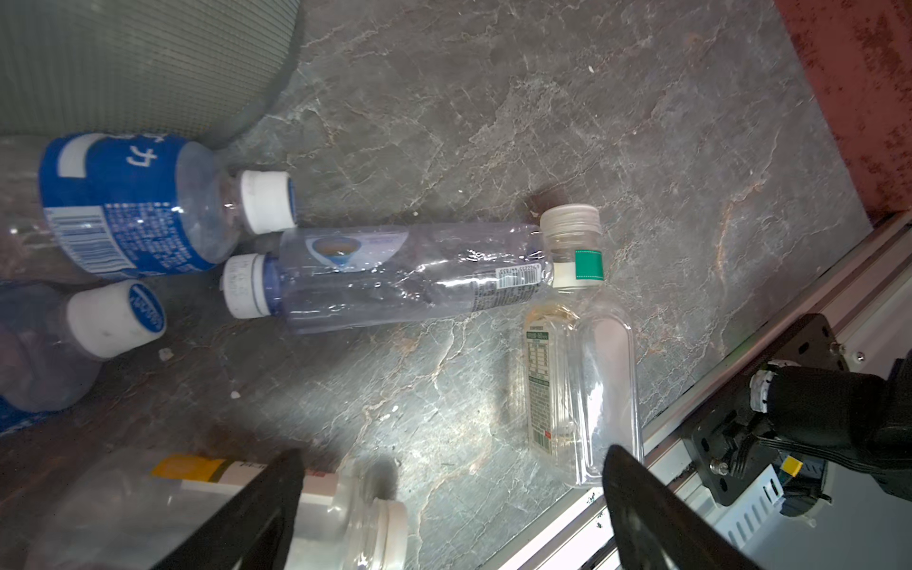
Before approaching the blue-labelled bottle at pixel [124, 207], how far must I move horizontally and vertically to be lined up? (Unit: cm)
left: 13.6, then up: 5.4

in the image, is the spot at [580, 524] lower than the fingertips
yes

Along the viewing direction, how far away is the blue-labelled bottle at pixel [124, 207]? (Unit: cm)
13.4

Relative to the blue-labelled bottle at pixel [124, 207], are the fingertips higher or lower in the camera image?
lower

